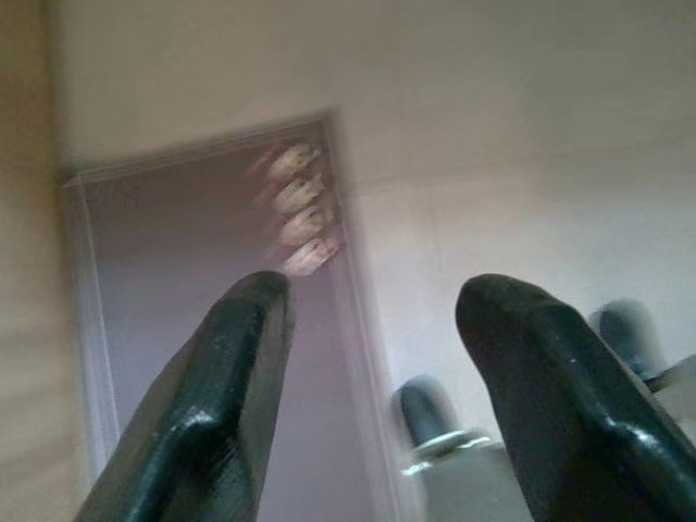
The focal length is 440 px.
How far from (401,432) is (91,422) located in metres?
0.446

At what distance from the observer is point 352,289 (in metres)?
0.637

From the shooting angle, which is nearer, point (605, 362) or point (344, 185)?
point (605, 362)

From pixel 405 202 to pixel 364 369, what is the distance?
245 mm

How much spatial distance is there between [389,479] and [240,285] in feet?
2.099

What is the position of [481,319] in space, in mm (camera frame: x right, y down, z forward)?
(26, 12, 90)

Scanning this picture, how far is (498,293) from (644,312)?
681mm

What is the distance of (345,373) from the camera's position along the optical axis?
2.084 feet

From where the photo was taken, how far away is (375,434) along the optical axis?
24.73 inches

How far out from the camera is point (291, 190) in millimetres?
654

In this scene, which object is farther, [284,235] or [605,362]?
[284,235]

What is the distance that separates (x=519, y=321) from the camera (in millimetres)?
73

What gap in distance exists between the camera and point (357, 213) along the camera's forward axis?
0.644 metres

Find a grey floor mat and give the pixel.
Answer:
(184,317)

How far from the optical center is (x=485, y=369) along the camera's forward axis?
0.089 m

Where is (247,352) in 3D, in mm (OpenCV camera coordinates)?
(-15, 13, 64)

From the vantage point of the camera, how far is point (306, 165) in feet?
2.151
